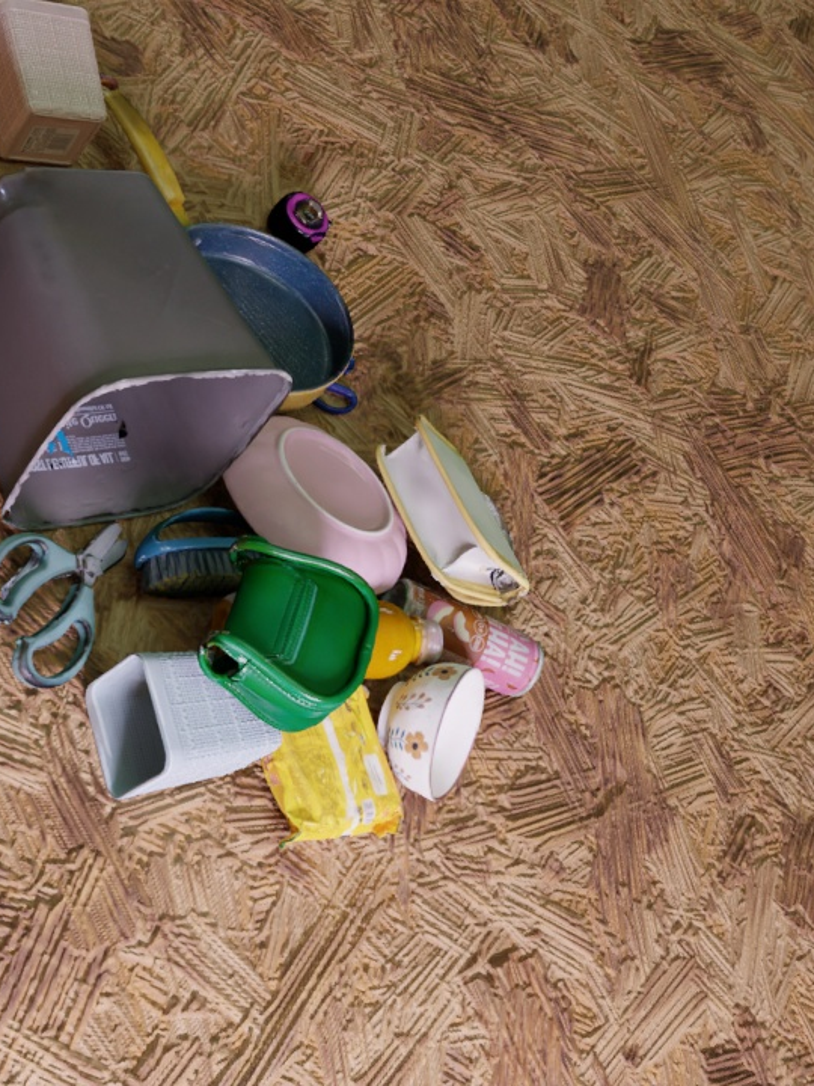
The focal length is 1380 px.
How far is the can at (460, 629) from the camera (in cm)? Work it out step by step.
Edge pixels: (405, 578), (532, 688)
True size across the view ≈ 14.7 cm
Size in pixels = √((532 - 405)² + (688 - 578)²) = 168 px
Distance = focal length × true size / size in pixels = 1380 × 14.7 / 168 = 120.8 cm
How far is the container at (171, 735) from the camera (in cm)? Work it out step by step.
Edge pixels: (102, 776), (280, 731)
True size across the view ≈ 13.6 cm
Size in pixels = √((280 - 102)² + (776 - 731)²) = 184 px
Distance = focal length × true size / size in pixels = 1380 × 13.6 / 184 = 102.0 cm
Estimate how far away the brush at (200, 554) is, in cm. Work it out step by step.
Edge pixels: (147, 534), (250, 533)
True size across the view ≈ 8.4 cm
Size in pixels = √((250 - 147)² + (534 - 533)²) = 103 px
Distance = focal length × true size / size in pixels = 1380 × 8.4 / 103 = 112.5 cm
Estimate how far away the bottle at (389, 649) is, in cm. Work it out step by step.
Edge pixels: (231, 595), (435, 661)
True size across the view ≈ 17.3 cm
Size in pixels = √((435 - 231)² + (661 - 595)²) = 214 px
Distance = focal length × true size / size in pixels = 1380 × 17.3 / 214 = 111.6 cm
